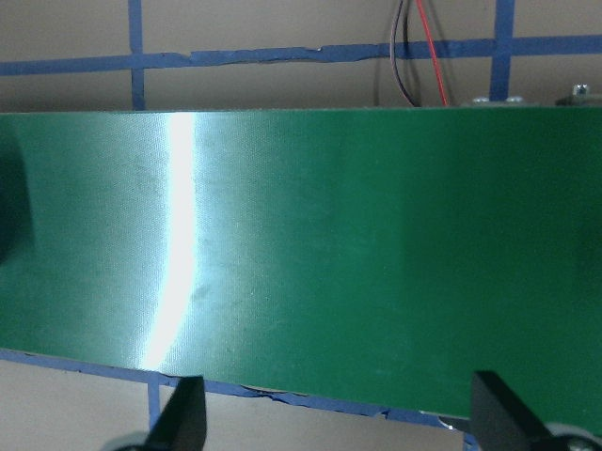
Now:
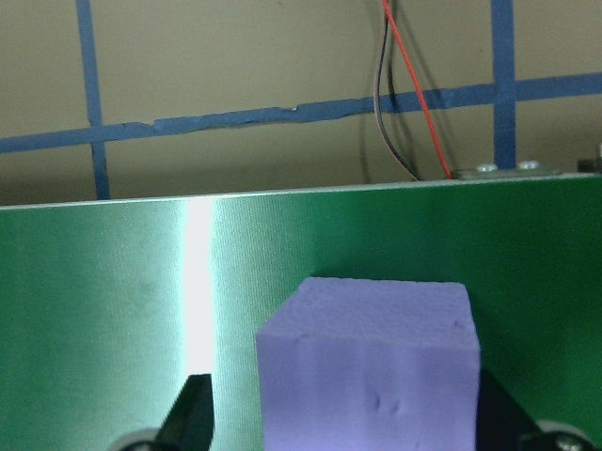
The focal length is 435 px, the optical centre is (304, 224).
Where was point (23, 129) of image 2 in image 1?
[69, 52]
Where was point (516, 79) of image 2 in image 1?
[514, 36]
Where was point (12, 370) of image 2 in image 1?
[58, 256]
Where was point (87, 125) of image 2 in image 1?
[129, 52]
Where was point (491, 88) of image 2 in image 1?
[491, 43]
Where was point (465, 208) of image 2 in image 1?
[459, 129]
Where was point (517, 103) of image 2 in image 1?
[513, 57]
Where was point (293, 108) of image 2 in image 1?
[318, 49]
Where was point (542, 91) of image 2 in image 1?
[534, 48]
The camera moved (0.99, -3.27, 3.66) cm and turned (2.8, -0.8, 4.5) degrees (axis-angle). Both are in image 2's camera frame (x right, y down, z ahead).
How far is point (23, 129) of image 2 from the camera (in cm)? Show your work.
Match in image 1: (69, 52)
Lens distortion: small
Corrected for the turn = (69, 52) rotated by (-2.8, 0.8, -4.5) degrees = (69, 95)
Parallax in x = 69 − 23 = 46 px
Pixels from centre = 69 − 304 = -235 px
Depth = (focal length × move right − pixels from centre × move ahead) / parallax = (435 × 0.99 − (-235) × 3.66) / 46 = (430.65 − (-860.1)) / 46 = 1290.75 / 46 = 28.1 cm
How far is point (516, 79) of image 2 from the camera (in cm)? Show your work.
Match in image 1: (514, 36)
Lens distortion: small
Corrected for the turn = (514, 36) rotated by (-2.8, 0.8, -4.5) degrees = (503, 44)
Parallax in y = 44 − 79 = -35 px
Pixels from centre = 44 − 224 = -180 px
Depth = (focal length × move down − pixels from centre × move ahead) / parallax = (435 × (-3.27) − (-180) × 3.66) / (-35) = (-1422.45 − (-658.8)) / (-35) = -763.65 / (-35) = 21.8 cm
